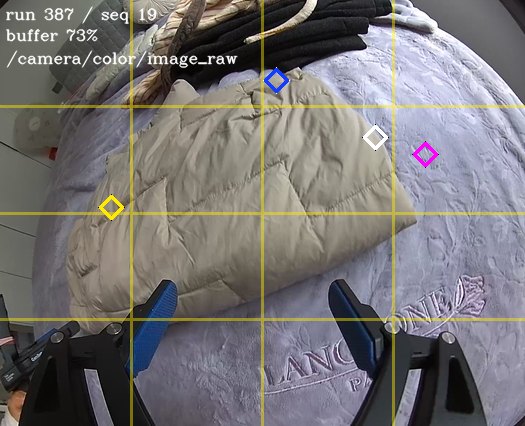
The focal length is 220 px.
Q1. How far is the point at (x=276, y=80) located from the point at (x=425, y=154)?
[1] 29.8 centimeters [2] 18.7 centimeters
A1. 2

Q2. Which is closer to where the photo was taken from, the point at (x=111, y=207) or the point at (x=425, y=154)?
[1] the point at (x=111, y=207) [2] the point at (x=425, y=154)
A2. 2

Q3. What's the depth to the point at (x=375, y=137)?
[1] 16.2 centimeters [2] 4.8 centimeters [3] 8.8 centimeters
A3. 1

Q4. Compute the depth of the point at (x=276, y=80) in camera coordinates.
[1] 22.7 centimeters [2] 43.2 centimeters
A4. 1

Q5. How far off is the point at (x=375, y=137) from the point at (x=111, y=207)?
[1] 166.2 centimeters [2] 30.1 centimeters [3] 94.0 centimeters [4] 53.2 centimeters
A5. 2

